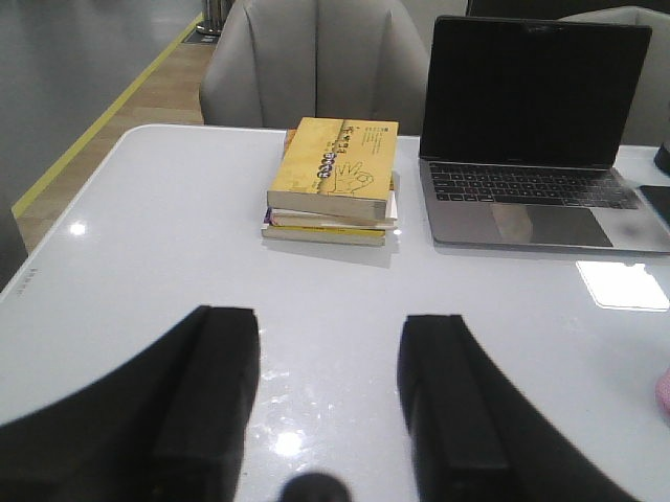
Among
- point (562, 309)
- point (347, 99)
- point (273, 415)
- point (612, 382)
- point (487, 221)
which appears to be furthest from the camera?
point (347, 99)

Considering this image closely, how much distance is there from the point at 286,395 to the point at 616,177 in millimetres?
604

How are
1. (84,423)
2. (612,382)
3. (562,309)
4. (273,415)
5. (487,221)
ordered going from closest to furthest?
(84,423)
(273,415)
(612,382)
(562,309)
(487,221)

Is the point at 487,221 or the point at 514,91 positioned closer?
the point at 487,221

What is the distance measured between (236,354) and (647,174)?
0.877 meters

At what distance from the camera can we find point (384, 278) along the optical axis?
589mm

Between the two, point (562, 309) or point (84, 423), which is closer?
point (84, 423)

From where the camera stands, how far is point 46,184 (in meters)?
2.173

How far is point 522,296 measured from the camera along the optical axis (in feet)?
1.885

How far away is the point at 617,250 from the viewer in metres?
0.635

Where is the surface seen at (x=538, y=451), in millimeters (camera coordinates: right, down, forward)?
(28, 31, 72)

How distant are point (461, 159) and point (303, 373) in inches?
18.05

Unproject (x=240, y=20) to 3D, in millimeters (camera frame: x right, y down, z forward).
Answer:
(-191, -415, 1033)

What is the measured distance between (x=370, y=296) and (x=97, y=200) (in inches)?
15.41

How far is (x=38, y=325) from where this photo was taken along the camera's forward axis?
51.4 centimetres

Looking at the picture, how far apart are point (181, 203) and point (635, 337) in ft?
1.836

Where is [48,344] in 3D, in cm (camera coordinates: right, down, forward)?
(-27.5, 11.2, 49.6)

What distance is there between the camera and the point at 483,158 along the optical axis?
2.613ft

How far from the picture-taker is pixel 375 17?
3.431 feet

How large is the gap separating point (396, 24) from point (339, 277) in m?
0.666

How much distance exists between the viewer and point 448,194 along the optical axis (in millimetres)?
720

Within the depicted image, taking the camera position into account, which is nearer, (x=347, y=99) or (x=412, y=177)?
(x=412, y=177)

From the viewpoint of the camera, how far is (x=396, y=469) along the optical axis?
0.412 metres
